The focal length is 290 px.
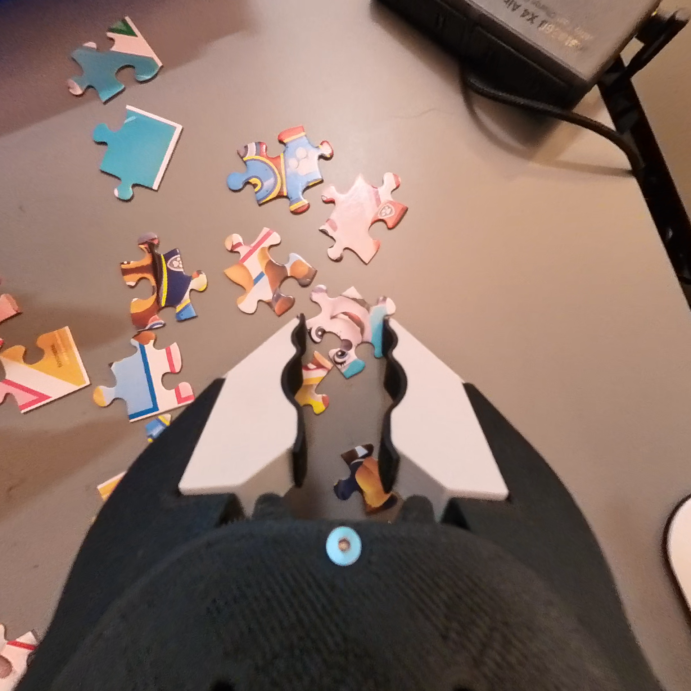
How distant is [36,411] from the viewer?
0.500 ft

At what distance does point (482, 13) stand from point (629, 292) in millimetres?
158

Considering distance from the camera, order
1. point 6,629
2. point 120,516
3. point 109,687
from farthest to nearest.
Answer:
point 6,629 > point 120,516 > point 109,687

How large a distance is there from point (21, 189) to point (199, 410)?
0.188 meters

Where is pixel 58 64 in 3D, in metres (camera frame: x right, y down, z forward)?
(-0.160, -0.156, 0.161)

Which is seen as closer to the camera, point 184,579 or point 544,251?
point 184,579

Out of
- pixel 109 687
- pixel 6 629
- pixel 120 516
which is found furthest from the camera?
pixel 6 629

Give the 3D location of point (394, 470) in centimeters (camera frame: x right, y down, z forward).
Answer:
(1.2, 3.1, 7.3)

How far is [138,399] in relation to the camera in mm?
153

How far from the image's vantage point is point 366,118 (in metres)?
0.161

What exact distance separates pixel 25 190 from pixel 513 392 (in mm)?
287

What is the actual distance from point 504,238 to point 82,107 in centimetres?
24.4

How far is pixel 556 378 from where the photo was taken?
0.155m

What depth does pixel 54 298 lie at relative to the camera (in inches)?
6.13

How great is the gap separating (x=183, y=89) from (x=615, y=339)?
0.273 metres

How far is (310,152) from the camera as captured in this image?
0.524 ft

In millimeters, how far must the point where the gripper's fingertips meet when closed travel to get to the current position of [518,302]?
94

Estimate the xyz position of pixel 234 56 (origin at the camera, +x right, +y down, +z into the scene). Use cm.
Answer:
(-6.2, -16.2, 16.2)

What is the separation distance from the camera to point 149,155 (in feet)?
0.520

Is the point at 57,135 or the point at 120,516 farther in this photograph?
the point at 57,135

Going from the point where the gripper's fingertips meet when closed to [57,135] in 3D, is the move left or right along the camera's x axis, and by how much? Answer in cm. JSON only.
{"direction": "left", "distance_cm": 15.9}

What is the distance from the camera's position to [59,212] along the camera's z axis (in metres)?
0.158

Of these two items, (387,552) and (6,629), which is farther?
(6,629)

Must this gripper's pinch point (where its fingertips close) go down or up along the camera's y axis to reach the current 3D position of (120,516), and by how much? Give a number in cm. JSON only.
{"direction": "down", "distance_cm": 4.8}

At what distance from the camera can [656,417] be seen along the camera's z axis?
154mm

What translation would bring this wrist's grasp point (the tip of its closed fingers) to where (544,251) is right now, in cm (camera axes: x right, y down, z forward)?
(10.8, -3.7, 0.6)

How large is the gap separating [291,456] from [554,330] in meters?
0.156
